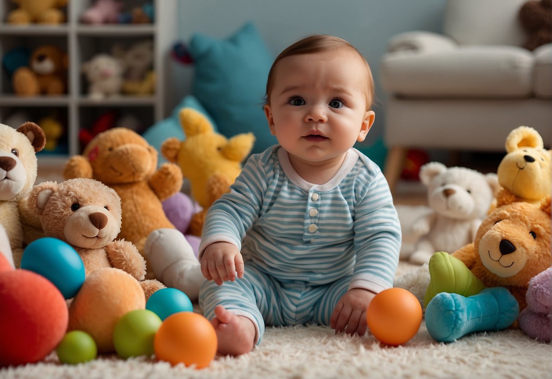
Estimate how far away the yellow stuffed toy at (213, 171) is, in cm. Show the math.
Edge pixels: (249, 132), (192, 235)
Real span ≈ 27.7 cm
Span in pixels = √((249 − 192)² + (235 − 132)²) = 118 px
Focal length ≈ 590 px
Distance from the camera = focal length × real span ÷ span in pixels = 590 × 27.7 ÷ 118 = 138.5 cm
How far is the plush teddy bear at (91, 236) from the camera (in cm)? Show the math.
Edge pixels: (74, 178), (147, 299)
Real span ≈ 19.9 cm
Span in pixels = √((147 − 74)² + (299 − 178)²) = 141 px
Distance from the camera = focal length × real span ÷ span in pixels = 590 × 19.9 ÷ 141 = 83.3 cm
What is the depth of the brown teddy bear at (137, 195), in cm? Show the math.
Edge pixels: (86, 145), (174, 228)
Real span ≈ 21.5 cm
Span in pixels = √((174 − 86)² + (228 − 145)²) = 121 px
Distance from the camera = focal length × real span ÷ span in pixels = 590 × 21.5 ÷ 121 = 104.8 cm
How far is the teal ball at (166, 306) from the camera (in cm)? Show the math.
Edge pixels: (146, 309), (188, 296)
Real span ≈ 5.5 cm
Span in pixels = √((188 − 146)² + (309 − 296)²) = 44 px
Distance from the camera = focal length × real span ÷ span in pixels = 590 × 5.5 ÷ 44 = 73.8 cm
